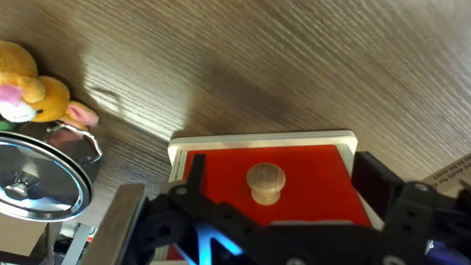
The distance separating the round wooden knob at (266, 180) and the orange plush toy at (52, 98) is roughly 147 mm.
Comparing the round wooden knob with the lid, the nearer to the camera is the round wooden knob.
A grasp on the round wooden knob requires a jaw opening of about 23 mm.
